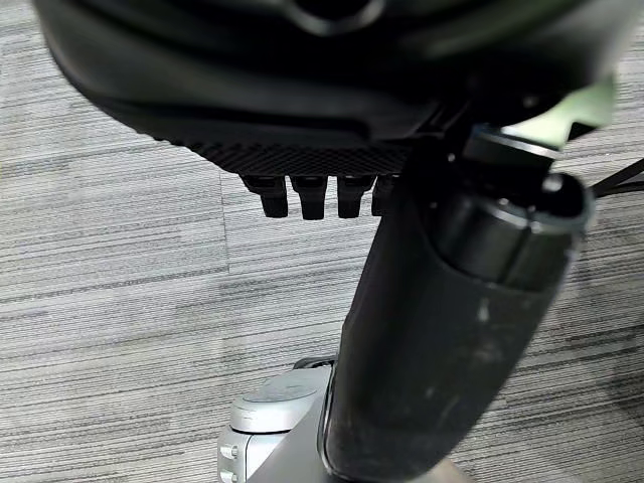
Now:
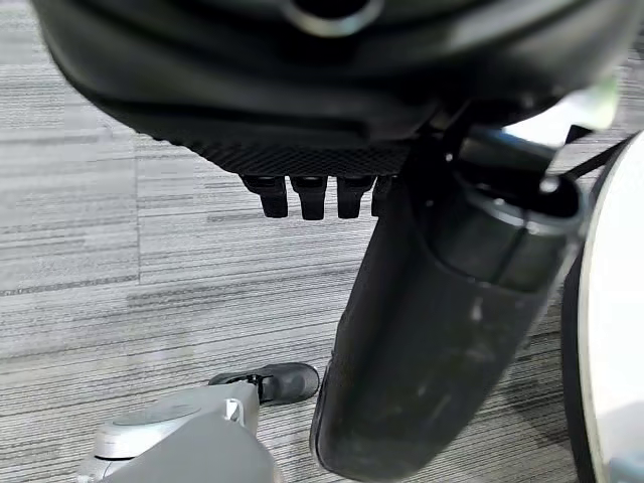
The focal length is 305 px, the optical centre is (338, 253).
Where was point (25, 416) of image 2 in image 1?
[140, 391]
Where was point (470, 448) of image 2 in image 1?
[566, 445]
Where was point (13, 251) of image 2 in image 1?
[123, 247]
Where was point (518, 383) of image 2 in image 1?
[622, 378]
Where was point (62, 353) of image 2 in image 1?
[168, 337]
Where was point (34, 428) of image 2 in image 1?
[148, 402]
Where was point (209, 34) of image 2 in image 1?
on the gripper
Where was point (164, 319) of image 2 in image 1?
[251, 306]
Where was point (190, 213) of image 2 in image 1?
hidden
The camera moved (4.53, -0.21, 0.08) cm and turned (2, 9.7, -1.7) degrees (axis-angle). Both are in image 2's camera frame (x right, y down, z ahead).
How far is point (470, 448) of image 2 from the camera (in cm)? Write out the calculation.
Match in image 1: (566, 445)
Lens distortion: small
Corrected for the turn = (566, 445) rotated by (-2, -9.7, 1.7) degrees = (493, 445)
Parallax in x = 493 - 470 = 23 px
Pixels from centre = 493 - 338 = 155 px
Depth = (focal length * move right - pixels from centre * move ahead) / parallax = (305 * 4.53 - 155 * 0.08) / 23 = (1381.65 - 12.4) / 23 = 1369.25 / 23 = 59.5 cm
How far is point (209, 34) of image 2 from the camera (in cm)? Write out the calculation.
Match in image 1: it moves with the camera, so can't triangulate
Depth by eye ~ 4.2 cm
